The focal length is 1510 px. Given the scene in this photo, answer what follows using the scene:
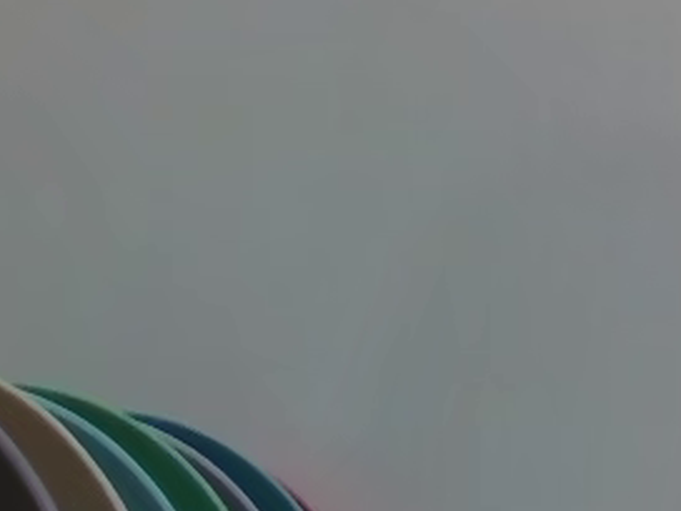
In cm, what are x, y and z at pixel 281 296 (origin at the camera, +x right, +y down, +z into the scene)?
(-2.2, 1.5, 57.0)

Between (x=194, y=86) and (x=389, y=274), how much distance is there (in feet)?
0.368

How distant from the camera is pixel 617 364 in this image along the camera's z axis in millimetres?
526

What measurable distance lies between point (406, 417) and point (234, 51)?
160 millimetres

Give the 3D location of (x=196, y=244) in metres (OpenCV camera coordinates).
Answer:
(-0.055, -0.004, 0.585)

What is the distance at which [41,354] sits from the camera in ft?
1.959

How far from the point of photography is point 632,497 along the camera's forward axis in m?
0.516

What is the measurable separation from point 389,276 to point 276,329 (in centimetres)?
4.7

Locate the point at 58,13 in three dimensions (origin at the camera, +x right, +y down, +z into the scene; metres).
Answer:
(-0.114, -0.097, 0.626)

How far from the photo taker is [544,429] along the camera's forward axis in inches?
20.84

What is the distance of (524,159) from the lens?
55.0cm

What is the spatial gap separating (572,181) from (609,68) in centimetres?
4.2

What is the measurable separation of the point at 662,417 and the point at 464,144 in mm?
123

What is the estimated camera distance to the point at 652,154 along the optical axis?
21.11 inches

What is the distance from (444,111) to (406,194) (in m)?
0.033

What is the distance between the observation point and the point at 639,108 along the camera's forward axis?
54.1cm

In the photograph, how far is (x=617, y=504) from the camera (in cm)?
51.7

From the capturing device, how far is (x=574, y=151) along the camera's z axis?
545 mm
